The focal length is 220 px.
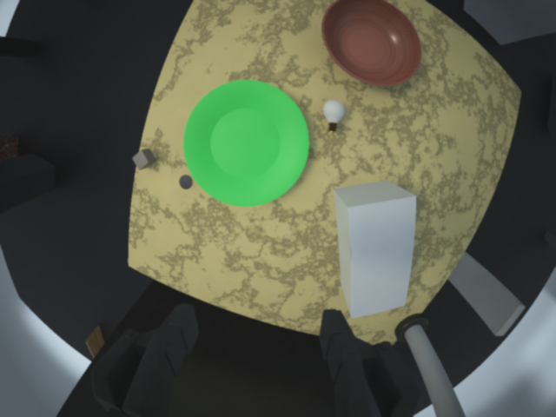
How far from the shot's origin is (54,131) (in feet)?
3.814

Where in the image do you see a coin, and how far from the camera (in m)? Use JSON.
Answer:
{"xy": [185, 182], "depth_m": 0.346}

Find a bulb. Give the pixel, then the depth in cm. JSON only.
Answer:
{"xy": [333, 114], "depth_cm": 27.8}

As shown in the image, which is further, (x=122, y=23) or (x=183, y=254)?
(x=122, y=23)

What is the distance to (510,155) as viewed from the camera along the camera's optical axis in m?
1.064

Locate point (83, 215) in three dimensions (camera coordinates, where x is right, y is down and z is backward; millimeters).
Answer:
(-1636, 55, -1393)

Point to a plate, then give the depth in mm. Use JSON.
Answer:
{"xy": [246, 142], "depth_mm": 320}

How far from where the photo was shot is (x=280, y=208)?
35.5 centimetres

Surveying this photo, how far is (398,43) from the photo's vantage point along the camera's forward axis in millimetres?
245

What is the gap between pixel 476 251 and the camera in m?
1.339

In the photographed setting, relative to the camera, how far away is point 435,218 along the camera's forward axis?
0.347m

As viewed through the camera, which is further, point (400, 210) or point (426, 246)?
point (426, 246)

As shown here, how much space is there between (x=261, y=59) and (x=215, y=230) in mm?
287

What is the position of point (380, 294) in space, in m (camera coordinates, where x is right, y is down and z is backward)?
(0.151, 0.126, -0.291)

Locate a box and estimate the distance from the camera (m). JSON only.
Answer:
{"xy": [374, 245], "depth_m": 0.266}

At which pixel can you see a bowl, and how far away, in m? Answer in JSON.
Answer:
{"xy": [372, 41], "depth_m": 0.257}

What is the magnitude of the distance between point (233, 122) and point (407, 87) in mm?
283

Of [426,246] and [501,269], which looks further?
[501,269]

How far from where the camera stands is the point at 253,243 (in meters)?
0.378

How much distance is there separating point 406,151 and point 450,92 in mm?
150

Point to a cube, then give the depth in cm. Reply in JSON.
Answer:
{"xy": [143, 159], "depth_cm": 31.2}

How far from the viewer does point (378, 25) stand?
24.2 centimetres

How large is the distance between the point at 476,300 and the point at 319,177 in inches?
58.68
